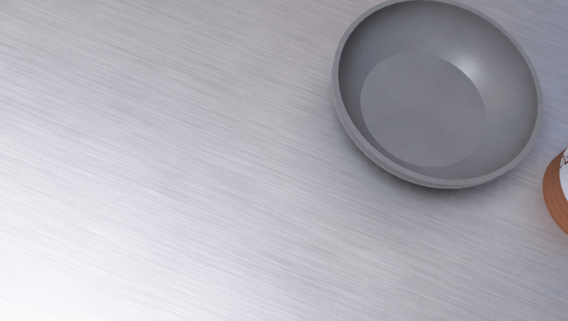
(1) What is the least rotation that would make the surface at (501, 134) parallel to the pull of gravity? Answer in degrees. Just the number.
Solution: 49
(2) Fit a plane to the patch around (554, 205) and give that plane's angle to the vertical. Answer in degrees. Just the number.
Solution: 0
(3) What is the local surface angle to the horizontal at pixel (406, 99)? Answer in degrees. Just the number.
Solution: 0
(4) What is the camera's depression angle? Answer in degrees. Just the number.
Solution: 65
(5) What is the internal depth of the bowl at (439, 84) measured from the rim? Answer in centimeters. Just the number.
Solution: 2.0
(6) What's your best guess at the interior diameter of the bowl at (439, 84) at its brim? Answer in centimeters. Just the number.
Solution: 8.4
